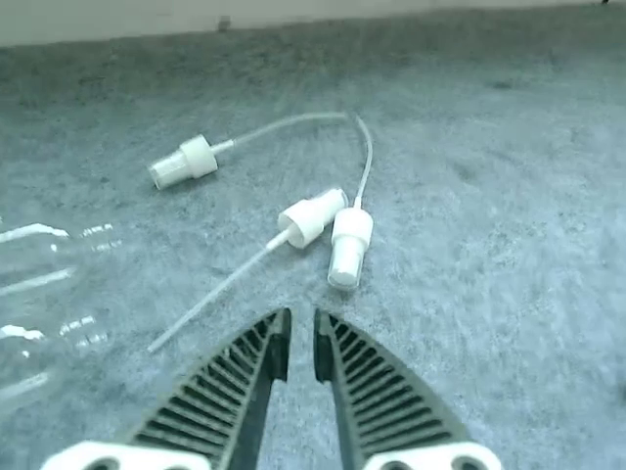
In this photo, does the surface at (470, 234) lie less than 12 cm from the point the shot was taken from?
no
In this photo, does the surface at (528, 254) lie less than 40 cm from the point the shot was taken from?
yes
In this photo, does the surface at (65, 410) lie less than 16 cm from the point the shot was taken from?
no
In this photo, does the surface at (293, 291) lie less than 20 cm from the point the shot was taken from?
no
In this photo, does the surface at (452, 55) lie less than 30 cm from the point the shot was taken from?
no
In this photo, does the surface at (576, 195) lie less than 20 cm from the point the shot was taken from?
no
